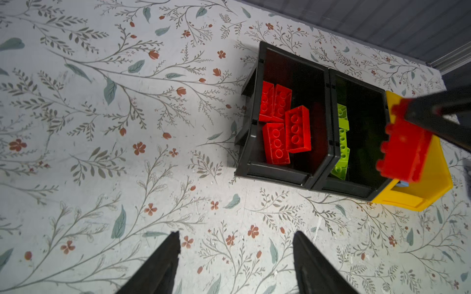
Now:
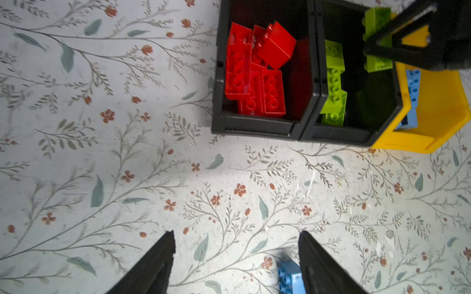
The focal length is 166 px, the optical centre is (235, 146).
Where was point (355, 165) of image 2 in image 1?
[355, 215]
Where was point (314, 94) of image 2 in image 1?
[329, 154]
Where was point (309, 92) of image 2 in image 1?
[325, 152]
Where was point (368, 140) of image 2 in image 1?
[369, 195]
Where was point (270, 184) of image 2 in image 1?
[281, 227]
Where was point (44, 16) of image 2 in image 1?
[94, 52]
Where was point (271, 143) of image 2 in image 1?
[283, 188]
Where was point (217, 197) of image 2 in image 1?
[232, 237]
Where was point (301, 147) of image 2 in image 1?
[309, 194]
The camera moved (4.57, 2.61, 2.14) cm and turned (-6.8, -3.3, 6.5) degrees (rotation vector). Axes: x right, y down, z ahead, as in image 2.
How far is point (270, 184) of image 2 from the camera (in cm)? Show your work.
Match in image 1: (281, 227)
Lens distortion: small
With the camera's turn undone = (281, 227) rotated by (6.8, 3.3, -6.5) degrees = (297, 199)
Parallax in x = 297 - 270 = 27 px
Pixels from centre = 297 - 235 = 62 px
Depth = (focal length * move right - pixels from centre * move ahead) / parallax = (166 * 4.57 - 62 * 2.14) / 27 = (758.62 - 132.68) / 27 = 625.94 / 27 = 23.2 cm
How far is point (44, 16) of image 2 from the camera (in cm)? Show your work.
Match in image 1: (94, 52)
Lens distortion: small, but non-square pixels can throw off triangulation
Depth: about 22.1 cm
